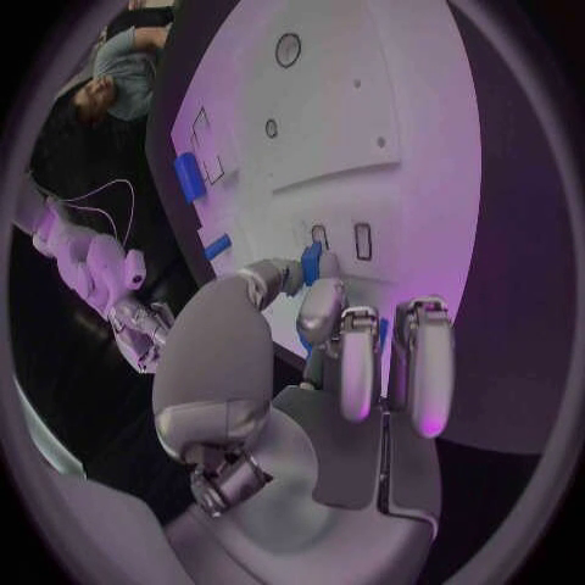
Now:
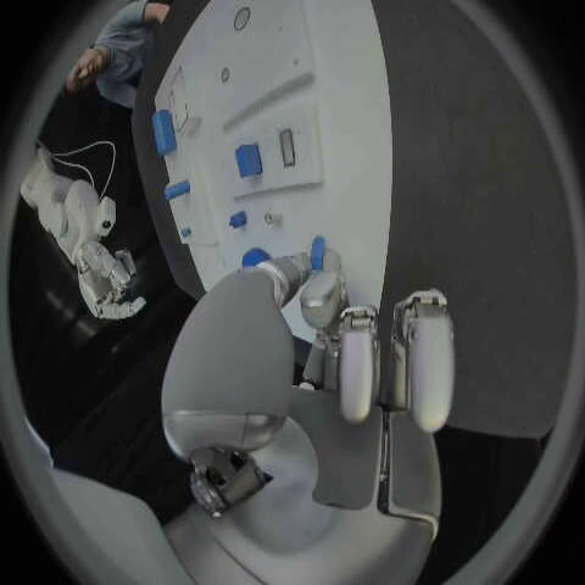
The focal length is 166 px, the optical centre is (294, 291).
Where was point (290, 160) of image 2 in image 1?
[365, 254]
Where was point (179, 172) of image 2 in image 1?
[216, 226]
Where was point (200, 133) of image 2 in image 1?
[239, 189]
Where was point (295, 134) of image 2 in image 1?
[374, 231]
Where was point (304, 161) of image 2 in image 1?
[381, 260]
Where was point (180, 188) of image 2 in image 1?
[220, 245]
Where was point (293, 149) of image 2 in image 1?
[370, 245]
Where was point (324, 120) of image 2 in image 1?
[408, 220]
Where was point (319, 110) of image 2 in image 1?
[403, 207]
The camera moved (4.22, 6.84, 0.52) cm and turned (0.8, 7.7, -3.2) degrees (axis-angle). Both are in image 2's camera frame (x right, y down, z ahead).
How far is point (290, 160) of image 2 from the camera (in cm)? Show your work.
In image 1: (365, 254)
Lens distortion: too large to triangulate
Depth by eye ≈ 12.0 cm
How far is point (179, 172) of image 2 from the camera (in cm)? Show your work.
In image 1: (216, 226)
Lens distortion: too large to triangulate
Depth by eye ≈ 21.1 cm
